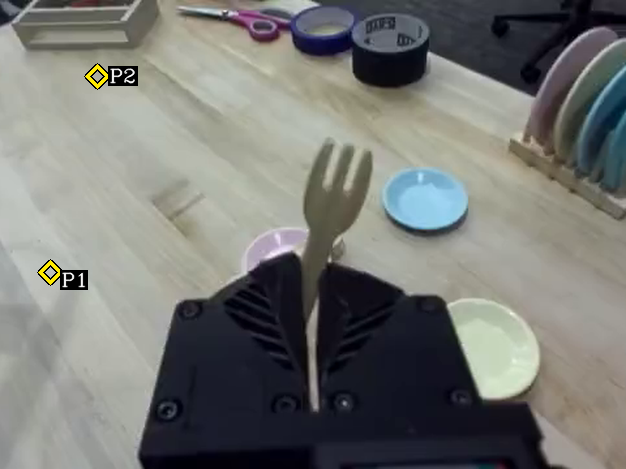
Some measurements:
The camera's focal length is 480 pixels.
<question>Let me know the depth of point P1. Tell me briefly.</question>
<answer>In this image, the depth of point P1 is roughly 44.3 cm.</answer>
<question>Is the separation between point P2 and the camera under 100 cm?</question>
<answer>yes</answer>
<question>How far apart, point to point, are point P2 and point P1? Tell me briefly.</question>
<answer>The real-world distance between point P2 and point P1 is approximately 34.0 cm.</answer>
